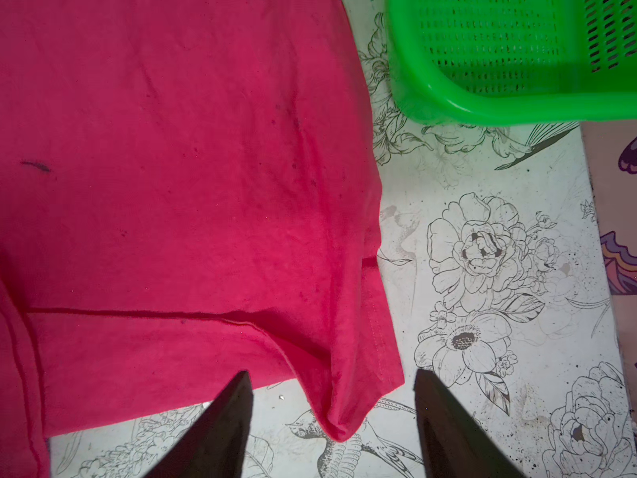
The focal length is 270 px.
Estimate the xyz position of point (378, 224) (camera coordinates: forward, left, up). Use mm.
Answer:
(240, -55, 13)

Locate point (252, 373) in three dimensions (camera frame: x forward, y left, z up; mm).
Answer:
(228, 53, -103)

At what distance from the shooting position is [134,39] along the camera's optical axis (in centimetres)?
22.6

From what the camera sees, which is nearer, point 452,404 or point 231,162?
point 452,404

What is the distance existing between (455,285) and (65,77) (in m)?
0.365

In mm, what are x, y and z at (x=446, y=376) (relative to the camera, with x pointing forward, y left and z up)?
(246, -121, -120)

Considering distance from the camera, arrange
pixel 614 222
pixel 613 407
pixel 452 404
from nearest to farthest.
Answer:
pixel 452 404, pixel 613 407, pixel 614 222

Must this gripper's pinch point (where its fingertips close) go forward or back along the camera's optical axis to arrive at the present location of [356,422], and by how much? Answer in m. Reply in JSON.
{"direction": "forward", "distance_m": 0.113}

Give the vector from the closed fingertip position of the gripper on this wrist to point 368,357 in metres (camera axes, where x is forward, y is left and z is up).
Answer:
(0.140, -0.038, -0.048)

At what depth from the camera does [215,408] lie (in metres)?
0.079

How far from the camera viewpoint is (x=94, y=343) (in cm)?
22.0

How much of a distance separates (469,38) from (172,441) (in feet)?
1.391

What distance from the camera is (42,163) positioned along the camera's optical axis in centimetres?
21.9

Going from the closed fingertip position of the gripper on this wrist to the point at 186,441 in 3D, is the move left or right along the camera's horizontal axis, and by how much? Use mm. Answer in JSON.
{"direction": "left", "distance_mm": 39}

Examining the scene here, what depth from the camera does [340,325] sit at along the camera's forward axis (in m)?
0.203

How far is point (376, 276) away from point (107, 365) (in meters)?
0.223

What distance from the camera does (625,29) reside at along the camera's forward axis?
0.718 feet

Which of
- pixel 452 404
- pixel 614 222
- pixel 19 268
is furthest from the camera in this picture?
pixel 614 222

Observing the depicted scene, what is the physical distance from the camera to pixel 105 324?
22.1 cm

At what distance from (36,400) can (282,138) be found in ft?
0.859

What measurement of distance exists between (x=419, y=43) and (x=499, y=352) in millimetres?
259

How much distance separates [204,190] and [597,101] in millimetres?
284

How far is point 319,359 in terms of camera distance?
0.229m

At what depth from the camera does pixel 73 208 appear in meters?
0.220

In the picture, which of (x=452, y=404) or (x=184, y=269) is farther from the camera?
(x=184, y=269)

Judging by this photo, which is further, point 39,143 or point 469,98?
point 39,143

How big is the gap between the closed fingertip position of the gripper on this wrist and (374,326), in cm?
15.2
